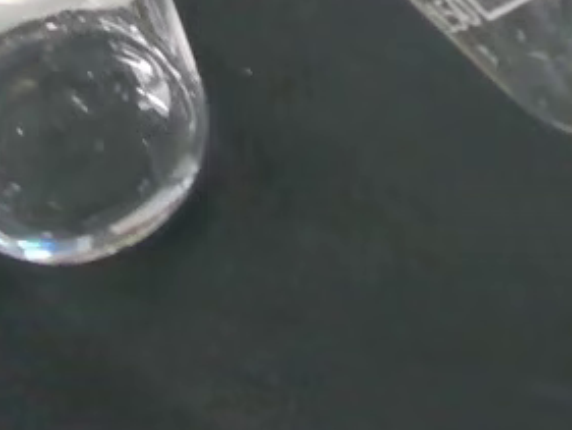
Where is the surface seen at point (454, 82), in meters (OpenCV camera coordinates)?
(0.040, -0.032, 0.294)

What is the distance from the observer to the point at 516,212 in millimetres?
277

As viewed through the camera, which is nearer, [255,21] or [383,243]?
[383,243]

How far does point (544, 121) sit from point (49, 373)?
0.409 feet

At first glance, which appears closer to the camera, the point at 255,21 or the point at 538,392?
the point at 538,392

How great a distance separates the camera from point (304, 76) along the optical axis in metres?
0.299

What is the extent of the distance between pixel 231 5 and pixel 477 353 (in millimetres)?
109

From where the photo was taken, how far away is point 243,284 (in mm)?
277

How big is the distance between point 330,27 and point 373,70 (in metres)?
0.017

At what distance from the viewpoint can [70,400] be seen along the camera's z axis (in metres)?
0.270

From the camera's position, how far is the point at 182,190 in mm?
286

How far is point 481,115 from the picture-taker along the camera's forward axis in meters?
0.289

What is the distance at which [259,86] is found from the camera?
299 mm

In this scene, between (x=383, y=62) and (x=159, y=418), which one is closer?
(x=159, y=418)

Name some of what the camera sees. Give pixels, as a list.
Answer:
- standing beaker (68, 125)

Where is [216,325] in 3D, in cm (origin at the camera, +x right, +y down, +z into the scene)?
(-1.5, 2.4, 27.3)

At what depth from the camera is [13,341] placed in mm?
277

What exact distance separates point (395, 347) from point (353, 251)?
2.4cm
